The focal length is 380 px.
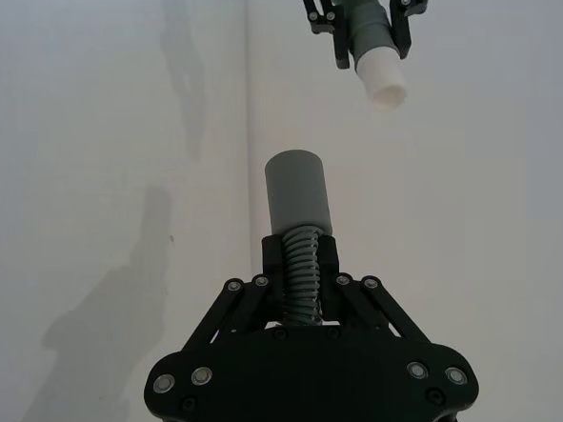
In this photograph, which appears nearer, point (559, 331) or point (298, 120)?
point (559, 331)

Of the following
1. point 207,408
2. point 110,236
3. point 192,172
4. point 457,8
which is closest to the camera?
point 207,408

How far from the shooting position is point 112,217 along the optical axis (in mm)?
259

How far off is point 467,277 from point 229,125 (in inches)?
14.47

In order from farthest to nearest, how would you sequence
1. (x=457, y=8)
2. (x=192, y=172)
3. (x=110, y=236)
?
(x=457, y=8)
(x=192, y=172)
(x=110, y=236)

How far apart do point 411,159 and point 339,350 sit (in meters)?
0.482

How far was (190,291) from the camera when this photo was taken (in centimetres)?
32.0

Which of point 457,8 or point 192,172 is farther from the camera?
point 457,8

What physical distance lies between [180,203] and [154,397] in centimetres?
25.3

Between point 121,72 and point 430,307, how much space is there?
0.433 meters

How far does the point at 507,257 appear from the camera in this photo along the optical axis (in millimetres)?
472

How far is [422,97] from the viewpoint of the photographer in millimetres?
567

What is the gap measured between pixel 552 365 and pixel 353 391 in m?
0.456

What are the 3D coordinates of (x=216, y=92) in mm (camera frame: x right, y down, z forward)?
(-85, -154, 485)

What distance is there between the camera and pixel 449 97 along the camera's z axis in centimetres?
55.4

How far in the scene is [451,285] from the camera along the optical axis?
18.78 inches

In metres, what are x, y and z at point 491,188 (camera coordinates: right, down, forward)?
(0.281, -0.031, 0.501)

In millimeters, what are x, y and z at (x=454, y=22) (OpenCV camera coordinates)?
(273, -297, 582)

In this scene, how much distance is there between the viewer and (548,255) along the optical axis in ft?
1.519

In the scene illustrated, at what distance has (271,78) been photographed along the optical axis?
65.8 centimetres

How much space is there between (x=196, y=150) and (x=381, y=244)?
10.94 inches

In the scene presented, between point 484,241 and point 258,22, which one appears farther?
point 258,22

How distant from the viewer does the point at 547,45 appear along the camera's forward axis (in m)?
0.533
